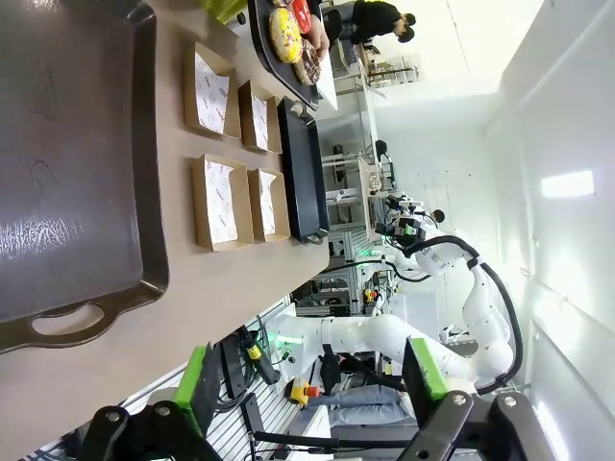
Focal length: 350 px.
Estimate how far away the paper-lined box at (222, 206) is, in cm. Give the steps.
Physical size: about 15.8 cm
Endpoints: (218, 156), (226, 250)
Size in pixels = sqrt((226 - 218)^2 + (250 - 156)^2) = 94 px
Distance from the camera = focal length * physical size / size in pixels = 350 * 15.8 / 94 = 58.8 cm
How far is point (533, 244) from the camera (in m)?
2.96
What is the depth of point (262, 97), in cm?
76.0
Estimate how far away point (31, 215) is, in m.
0.24
